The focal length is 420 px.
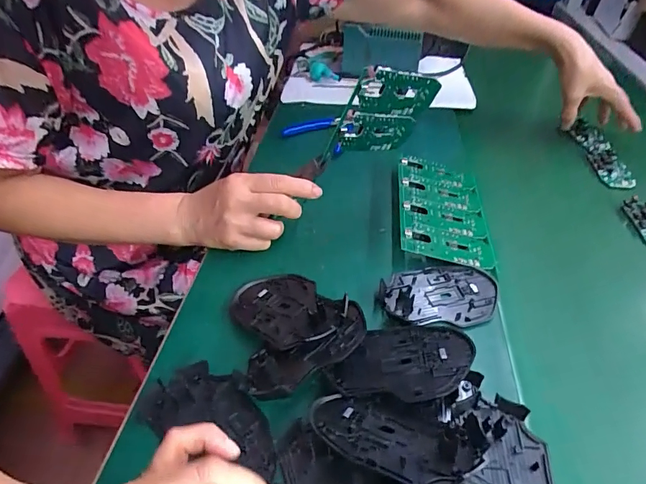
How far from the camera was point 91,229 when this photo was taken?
0.458m

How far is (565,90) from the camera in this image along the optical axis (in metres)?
0.597

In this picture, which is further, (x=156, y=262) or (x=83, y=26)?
(x=156, y=262)

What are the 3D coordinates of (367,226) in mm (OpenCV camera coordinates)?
(52, -17, 480)

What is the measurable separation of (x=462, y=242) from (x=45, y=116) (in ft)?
1.448

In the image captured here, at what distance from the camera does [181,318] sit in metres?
0.373

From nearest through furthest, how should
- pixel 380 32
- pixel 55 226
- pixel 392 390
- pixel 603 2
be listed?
pixel 392 390 → pixel 55 226 → pixel 380 32 → pixel 603 2

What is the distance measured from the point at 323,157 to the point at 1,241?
824mm

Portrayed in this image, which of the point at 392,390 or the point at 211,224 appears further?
the point at 211,224

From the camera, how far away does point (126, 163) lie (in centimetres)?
51.4

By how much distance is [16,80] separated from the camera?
393mm

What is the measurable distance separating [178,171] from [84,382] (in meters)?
0.733

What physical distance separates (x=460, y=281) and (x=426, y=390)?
14.1 centimetres

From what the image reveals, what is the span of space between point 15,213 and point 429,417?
43.9 centimetres

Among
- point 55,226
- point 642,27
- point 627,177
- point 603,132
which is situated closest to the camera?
point 55,226

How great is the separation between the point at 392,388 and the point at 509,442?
8.8cm

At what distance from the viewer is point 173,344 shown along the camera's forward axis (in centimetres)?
35.4

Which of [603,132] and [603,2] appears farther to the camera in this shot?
[603,2]

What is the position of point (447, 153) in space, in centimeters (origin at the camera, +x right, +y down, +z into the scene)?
(20.6, -14.5, 69.4)

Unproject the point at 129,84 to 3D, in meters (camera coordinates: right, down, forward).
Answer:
(-0.189, -0.155, 0.435)

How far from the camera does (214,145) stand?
544mm

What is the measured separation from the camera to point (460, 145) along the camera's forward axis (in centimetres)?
70.6

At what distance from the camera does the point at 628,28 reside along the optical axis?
969mm
